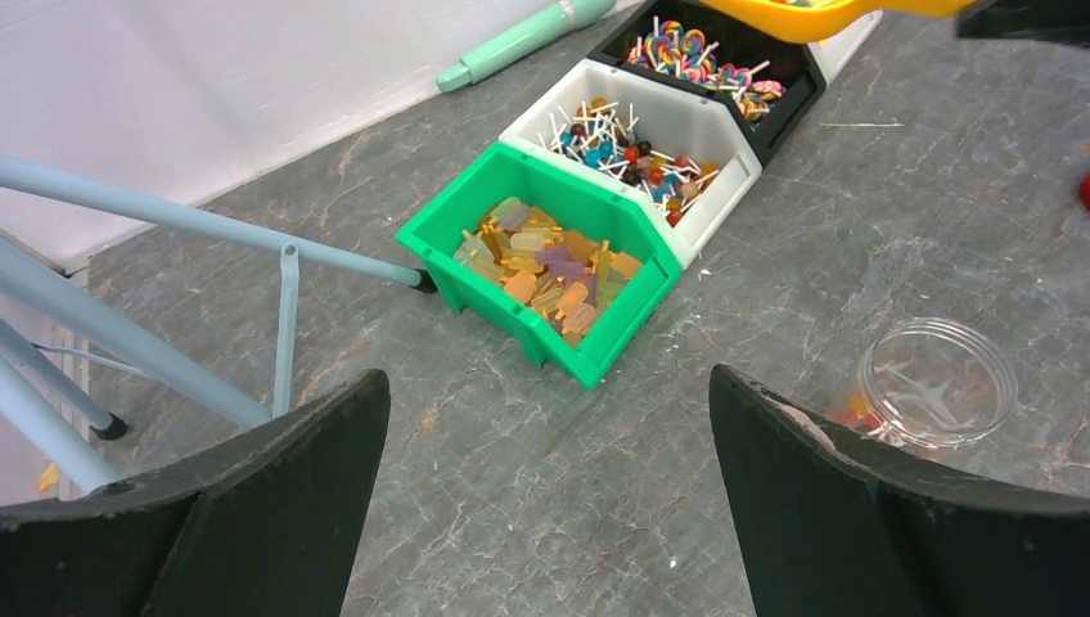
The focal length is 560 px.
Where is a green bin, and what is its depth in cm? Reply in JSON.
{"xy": [505, 174], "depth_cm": 46.3}
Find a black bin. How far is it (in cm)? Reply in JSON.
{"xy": [747, 48], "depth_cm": 51.6}
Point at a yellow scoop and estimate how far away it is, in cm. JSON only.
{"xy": [800, 25], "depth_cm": 26.6}
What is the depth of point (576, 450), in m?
0.389
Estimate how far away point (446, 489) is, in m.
0.390
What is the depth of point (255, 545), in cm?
8.1
